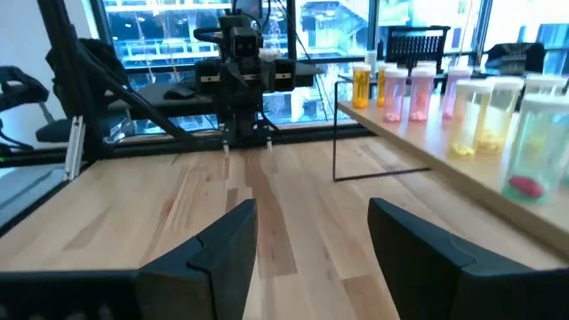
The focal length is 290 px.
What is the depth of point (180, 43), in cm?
318.7
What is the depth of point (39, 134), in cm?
213.9
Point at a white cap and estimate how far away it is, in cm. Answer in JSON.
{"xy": [476, 85], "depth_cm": 22.3}
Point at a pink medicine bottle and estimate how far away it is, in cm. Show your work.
Position in the image: (423, 74)
Opposite edges: (420, 121), (423, 66)
Apparent size = sqrt((423 - 420)^2 + (121 - 66)^2) = 55 px
Real size ≈ 6.4 cm
Depth = focal length * real size / apparent size = 290 * 6.4 / 55 = 33.7 cm
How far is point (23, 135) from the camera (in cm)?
229.1
